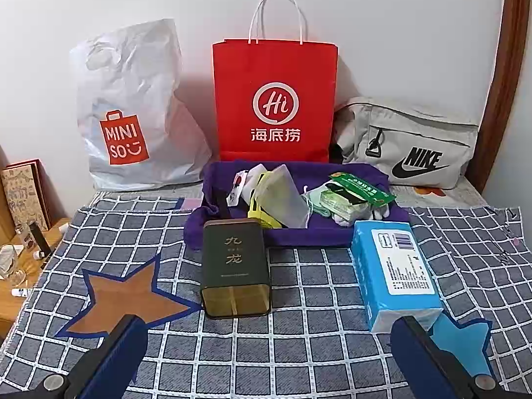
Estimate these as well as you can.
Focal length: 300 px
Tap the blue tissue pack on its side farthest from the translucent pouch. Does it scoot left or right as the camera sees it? left
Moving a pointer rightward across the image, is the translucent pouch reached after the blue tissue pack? no
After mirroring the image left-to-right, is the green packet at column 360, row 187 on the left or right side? left
